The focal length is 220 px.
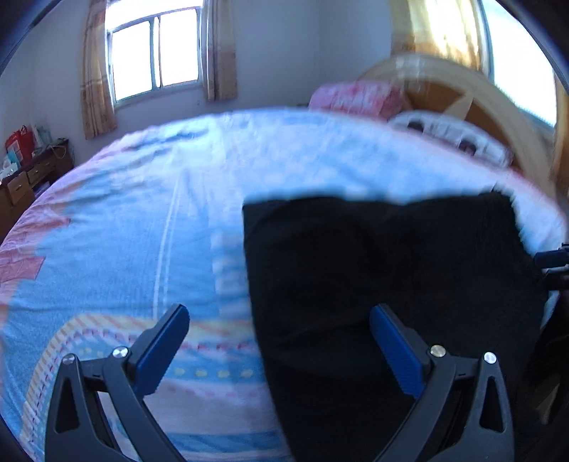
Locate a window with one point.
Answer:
(153, 53)

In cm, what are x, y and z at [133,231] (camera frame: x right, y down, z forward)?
(-17.2, -1.5, 22.0)

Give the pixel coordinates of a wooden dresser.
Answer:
(25, 178)

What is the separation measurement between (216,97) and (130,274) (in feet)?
6.77

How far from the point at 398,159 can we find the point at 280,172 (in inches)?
11.52

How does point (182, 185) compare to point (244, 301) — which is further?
point (182, 185)

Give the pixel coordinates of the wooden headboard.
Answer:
[462, 100]

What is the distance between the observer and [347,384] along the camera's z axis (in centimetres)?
9.6

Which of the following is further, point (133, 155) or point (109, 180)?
point (133, 155)

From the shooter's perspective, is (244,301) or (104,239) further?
(104,239)

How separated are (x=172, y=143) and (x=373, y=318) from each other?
26.87 inches

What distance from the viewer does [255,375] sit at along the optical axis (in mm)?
112

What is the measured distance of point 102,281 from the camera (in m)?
0.16

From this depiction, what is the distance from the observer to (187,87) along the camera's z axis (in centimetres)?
157.6

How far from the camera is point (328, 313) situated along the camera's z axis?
124mm

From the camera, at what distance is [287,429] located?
0.09m

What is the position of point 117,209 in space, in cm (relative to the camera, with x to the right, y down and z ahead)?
(-24.3, -5.2, 26.5)

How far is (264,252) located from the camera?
15.1 centimetres

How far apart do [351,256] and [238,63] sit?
2320 mm

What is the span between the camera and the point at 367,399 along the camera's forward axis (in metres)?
0.09
